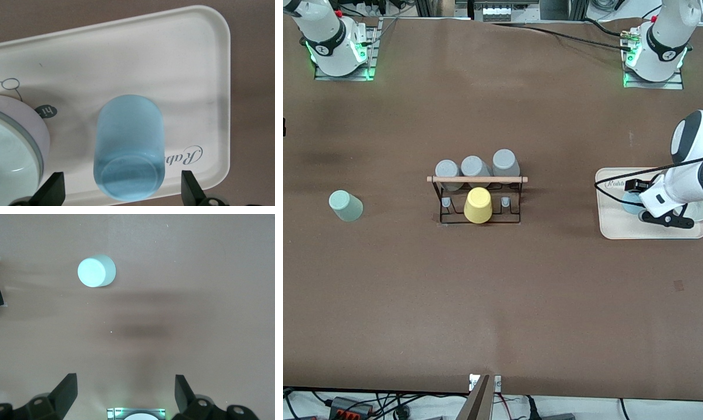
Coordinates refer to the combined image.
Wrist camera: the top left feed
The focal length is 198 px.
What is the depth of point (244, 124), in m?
0.234
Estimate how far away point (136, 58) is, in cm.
19.9
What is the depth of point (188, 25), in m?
0.189
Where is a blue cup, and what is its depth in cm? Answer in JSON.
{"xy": [128, 146], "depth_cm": 14.3}
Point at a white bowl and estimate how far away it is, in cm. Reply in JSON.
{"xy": [0, 159], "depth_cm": 22.2}
